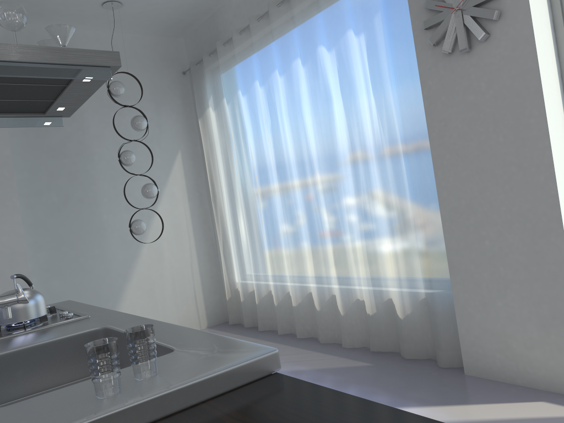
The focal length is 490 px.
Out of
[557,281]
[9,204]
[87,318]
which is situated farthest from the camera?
[9,204]

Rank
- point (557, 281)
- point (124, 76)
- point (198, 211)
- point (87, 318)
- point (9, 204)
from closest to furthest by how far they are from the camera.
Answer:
point (87, 318)
point (557, 281)
point (9, 204)
point (124, 76)
point (198, 211)

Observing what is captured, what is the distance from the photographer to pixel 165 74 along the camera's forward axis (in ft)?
19.0

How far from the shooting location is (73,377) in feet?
6.19

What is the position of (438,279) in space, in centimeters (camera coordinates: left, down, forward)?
(-107, 47, 335)

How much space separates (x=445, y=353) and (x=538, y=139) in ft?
5.13

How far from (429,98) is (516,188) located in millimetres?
802

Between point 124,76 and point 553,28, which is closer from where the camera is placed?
point 553,28

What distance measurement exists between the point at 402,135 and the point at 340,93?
680mm

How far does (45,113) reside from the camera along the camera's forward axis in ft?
9.42

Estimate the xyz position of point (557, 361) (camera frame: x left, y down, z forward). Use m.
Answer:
(-1.54, 0.84, 2.73)

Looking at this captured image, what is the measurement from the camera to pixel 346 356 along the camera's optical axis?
3.96 m

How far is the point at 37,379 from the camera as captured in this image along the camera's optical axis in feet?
5.95

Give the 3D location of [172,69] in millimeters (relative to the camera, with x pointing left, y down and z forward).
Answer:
(1315, -1697, 5845)

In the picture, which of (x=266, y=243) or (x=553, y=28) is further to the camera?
(x=266, y=243)

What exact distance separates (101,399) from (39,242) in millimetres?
4248

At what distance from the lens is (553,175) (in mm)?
2625

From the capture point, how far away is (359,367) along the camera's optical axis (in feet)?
12.0

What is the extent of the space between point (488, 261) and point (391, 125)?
120 centimetres

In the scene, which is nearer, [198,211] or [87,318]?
[87,318]

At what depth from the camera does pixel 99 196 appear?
5210 millimetres

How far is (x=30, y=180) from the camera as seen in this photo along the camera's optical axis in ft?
15.8

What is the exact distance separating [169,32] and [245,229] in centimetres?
249
